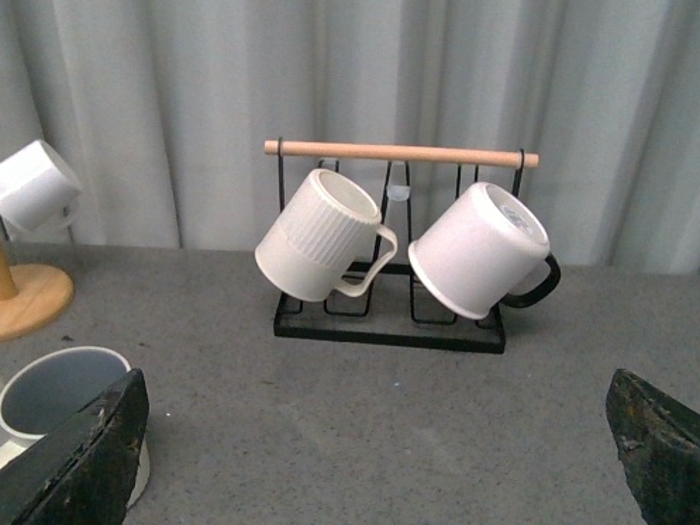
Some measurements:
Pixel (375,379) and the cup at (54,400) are 26.2 cm apart.
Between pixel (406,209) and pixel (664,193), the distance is 35.4 cm.
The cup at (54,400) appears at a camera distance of 37.7 cm.
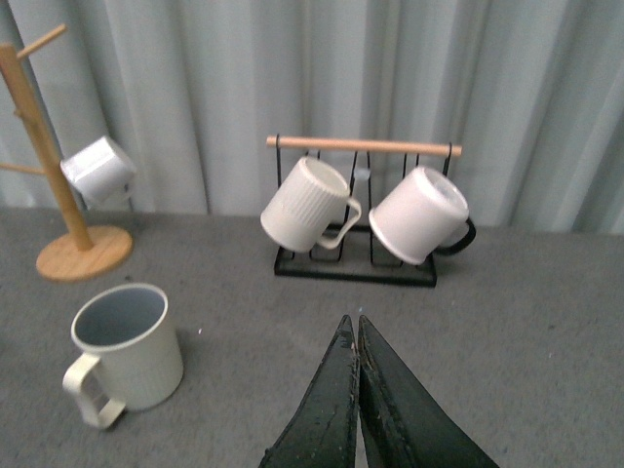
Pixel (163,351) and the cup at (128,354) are 3.6 cm apart.
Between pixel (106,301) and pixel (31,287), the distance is 25.6 cm.
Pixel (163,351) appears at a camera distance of 35.4 cm.
